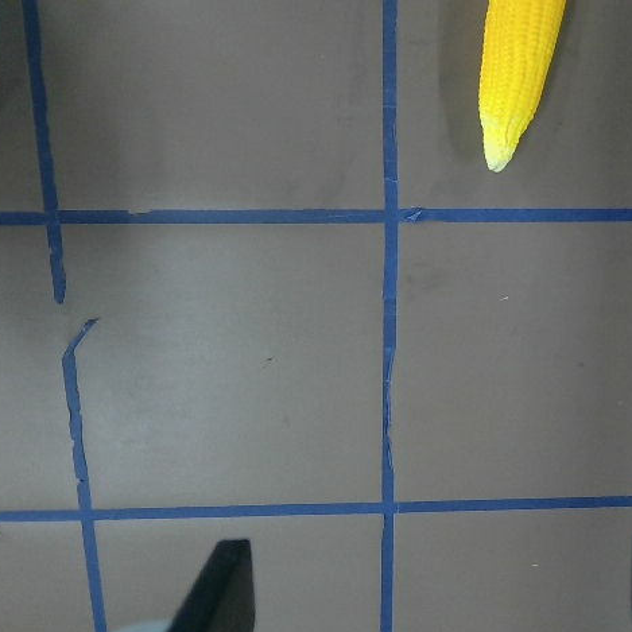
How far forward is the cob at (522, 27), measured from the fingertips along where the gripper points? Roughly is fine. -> Around 27 centimetres forward.
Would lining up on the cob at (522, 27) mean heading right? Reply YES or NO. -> YES
